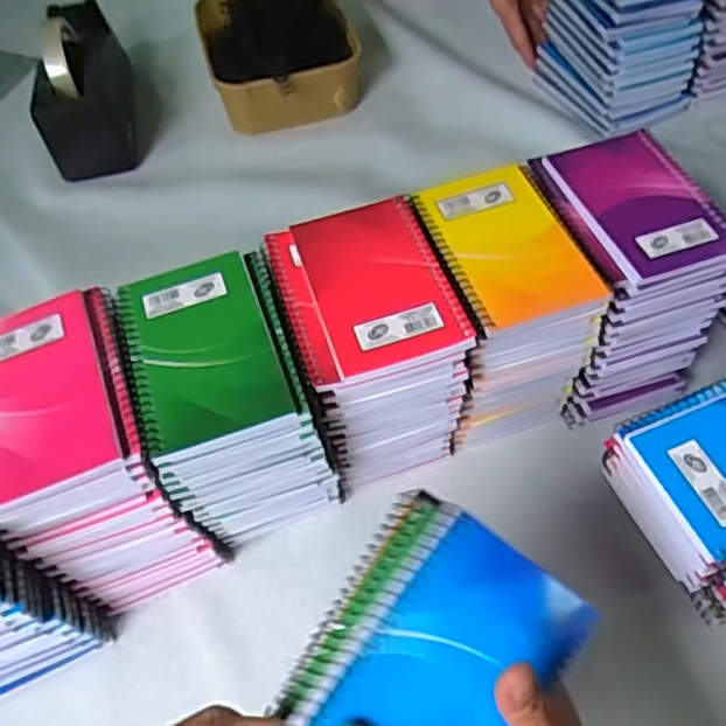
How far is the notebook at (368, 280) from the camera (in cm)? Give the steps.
Edge pixels: (290, 319), (442, 268)
Physical size ≈ 10.0 cm
Size in the image = √((442 - 290)² + (319 - 268)²) = 160 px
Focal length ≈ 730 px
Distance = focal length × physical size / size in the image = 730 × 10.0 / 160 = 45.6 cm
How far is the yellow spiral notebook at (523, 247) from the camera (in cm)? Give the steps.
Edge pixels: (415, 194), (608, 300)
Physical size ≈ 14.4 cm
Size in the image = √((608 - 415)² + (300 - 194)²) = 220 px
Distance = focal length × physical size / size in the image = 730 × 14.4 / 220 = 47.8 cm
